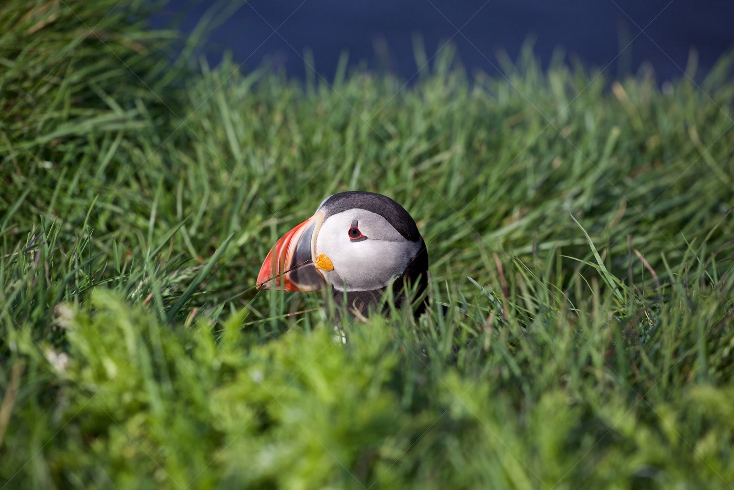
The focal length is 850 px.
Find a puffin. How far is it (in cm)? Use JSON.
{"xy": [353, 254], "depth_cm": 42.5}
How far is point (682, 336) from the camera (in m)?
0.36
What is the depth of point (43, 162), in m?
0.56
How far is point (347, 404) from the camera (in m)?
0.28
